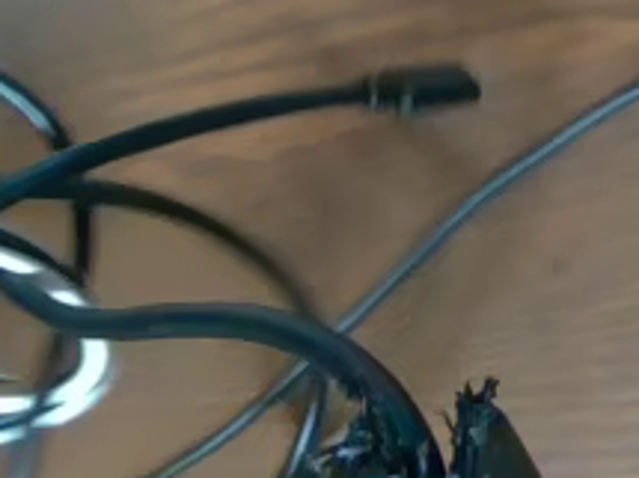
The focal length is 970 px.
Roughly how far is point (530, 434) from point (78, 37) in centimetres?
26.1

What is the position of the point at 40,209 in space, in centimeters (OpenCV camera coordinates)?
(-11.3, -1.3, 40.5)

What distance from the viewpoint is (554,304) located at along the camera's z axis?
0.251 meters

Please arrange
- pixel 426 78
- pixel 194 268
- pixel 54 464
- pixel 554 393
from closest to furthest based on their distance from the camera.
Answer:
pixel 554 393 → pixel 426 78 → pixel 194 268 → pixel 54 464

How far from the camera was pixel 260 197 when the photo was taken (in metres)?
0.327

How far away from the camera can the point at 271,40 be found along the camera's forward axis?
335 millimetres

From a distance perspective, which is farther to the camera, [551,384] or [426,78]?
[426,78]

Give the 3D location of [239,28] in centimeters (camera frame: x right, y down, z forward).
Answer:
(-2.8, -7.6, 34.6)

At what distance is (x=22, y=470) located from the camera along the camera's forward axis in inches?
15.29

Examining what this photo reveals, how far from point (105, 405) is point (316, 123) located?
0.132 m

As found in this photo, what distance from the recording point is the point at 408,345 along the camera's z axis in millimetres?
279

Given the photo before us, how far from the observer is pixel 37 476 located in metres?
0.381

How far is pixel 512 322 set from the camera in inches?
10.17

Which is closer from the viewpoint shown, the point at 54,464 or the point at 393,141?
the point at 393,141

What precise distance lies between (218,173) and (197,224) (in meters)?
0.019

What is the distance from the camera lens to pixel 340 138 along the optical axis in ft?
1.008

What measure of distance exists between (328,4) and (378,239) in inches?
3.34

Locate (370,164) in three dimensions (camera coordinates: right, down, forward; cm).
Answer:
(1.6, -2.3, 29.7)

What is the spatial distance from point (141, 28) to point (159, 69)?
2.3 cm

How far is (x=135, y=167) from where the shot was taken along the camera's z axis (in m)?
0.372

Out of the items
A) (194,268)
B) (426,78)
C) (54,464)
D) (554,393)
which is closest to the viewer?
(554,393)

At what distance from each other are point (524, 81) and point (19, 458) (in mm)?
248

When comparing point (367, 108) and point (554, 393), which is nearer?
point (554, 393)
